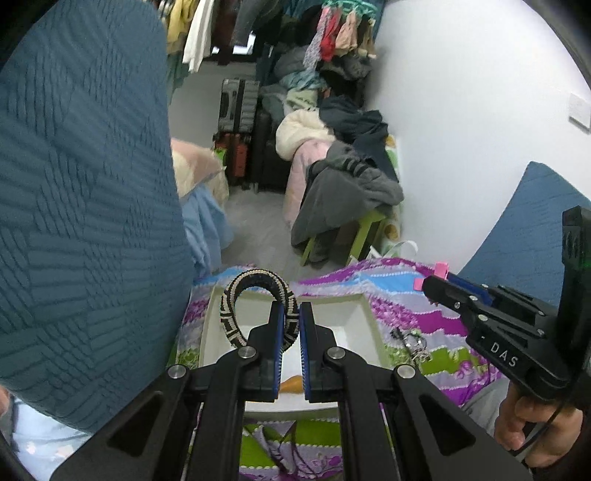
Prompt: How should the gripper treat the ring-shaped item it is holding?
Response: Hold it with a light, steady grip so that it isn't crushed or dropped.

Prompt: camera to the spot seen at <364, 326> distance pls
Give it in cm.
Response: 34.4 cm

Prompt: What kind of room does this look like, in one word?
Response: Bedroom

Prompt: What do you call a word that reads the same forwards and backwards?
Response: A palindrome

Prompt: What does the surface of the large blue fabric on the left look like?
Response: It has a quilted texture with raised, stitched lines.

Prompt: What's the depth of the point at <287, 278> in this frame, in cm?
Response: 109.1 cm

